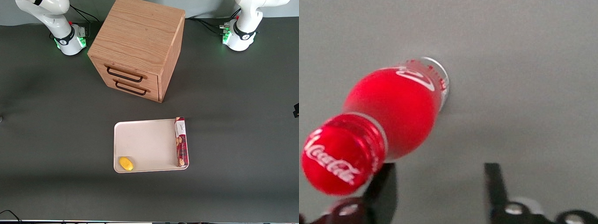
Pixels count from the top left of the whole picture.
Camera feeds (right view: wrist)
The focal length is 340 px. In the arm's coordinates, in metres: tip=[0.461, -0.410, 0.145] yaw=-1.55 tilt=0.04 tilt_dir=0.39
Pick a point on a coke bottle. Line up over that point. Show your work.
Coke bottle: pixel (395, 117)
Where the gripper would land: (448, 108)
Offset right in the image ≈ -0.016 m
Offset up in the image ≈ 0.030 m (measured parallel to the ground, though from here the point appears below the landing spot)
Image right, in the arm's axes = (cos(yaw), sin(yaw)) = (cos(-1.55), sin(-1.55)) = (0.021, -1.000)
Image up, in the arm's axes = (-sin(yaw), cos(yaw)) = (1.000, 0.021)
Move = offset right × image right + offset up × image up = -0.016 × (0.021, -1.000) + 0.030 × (1.000, 0.021) = (0.030, 0.017) m
Target = tip + move = (0.461, -0.410) + (0.030, 0.017) = (0.491, -0.393) m
Length of the move = √(0.030² + 0.017²) = 0.034 m
Already lined up (within 0.02 m)? 0.034 ≥ 0.02, so no
